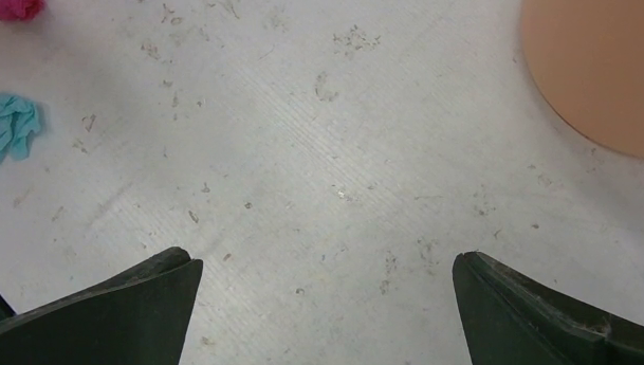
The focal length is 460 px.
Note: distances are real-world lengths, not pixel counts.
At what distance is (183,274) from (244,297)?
0.729ft

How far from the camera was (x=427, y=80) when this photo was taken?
366mm

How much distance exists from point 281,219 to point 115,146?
151mm

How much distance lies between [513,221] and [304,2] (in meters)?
0.243

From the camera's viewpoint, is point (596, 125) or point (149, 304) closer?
point (149, 304)

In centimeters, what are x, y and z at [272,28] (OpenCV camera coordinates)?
(-4.1, -12.7, 38.5)

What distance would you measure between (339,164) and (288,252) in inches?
3.12

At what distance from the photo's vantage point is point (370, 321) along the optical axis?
34.0cm

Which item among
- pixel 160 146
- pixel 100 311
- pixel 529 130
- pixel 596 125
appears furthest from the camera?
pixel 160 146

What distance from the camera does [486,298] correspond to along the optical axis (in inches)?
4.56

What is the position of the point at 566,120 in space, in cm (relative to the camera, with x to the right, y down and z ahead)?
(18.6, -4.8, 34.6)

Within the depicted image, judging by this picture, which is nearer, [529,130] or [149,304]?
[149,304]

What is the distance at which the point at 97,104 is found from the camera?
15.27 inches

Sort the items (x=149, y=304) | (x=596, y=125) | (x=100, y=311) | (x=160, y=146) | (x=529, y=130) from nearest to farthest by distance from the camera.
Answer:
1. (x=100, y=311)
2. (x=149, y=304)
3. (x=596, y=125)
4. (x=529, y=130)
5. (x=160, y=146)

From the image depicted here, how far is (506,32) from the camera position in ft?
1.205

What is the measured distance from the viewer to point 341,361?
1.105ft

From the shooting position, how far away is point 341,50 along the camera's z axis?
37.7cm

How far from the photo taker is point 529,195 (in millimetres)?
345

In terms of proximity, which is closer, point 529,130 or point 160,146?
point 529,130

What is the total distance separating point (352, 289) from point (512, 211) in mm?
135

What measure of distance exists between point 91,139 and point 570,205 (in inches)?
15.13

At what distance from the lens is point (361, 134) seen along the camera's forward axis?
0.364m

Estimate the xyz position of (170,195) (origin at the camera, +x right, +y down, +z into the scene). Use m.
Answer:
(-0.121, 0.010, 0.370)
